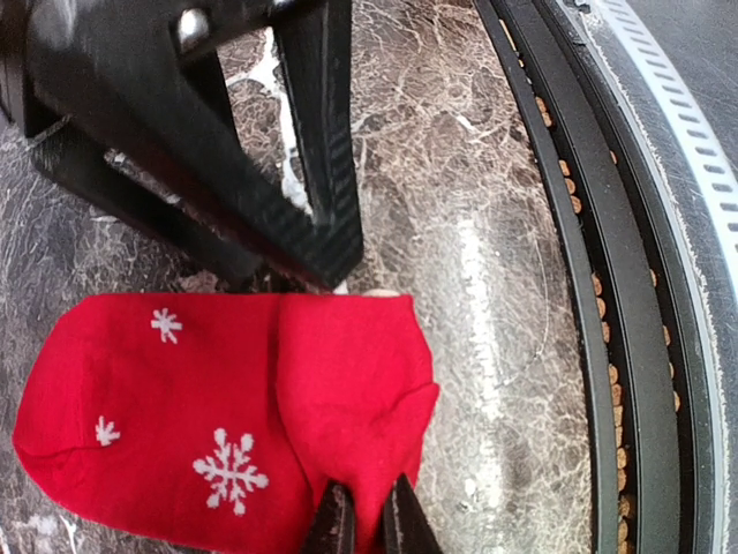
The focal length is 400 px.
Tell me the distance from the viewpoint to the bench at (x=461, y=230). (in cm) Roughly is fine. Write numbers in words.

thirteen centimetres

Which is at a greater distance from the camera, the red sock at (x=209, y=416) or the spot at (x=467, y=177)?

the spot at (x=467, y=177)

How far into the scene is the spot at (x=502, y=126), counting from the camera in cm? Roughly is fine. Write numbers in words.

fifteen centimetres

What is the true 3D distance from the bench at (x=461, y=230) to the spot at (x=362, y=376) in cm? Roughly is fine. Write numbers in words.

seven centimetres

